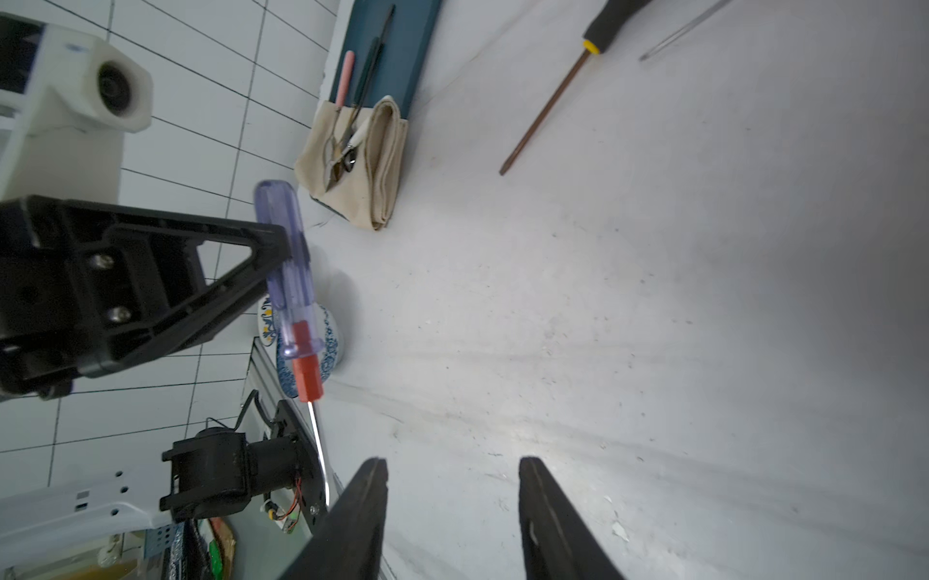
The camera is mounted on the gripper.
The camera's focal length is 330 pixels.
The lateral and vertical move bringing the gripper in line with the cloth at [363, 196] is five inches left and zero inches up.
To point right at the black-and-yellow screwdriver at [605, 33], I need to shift four inches right and five inches up.
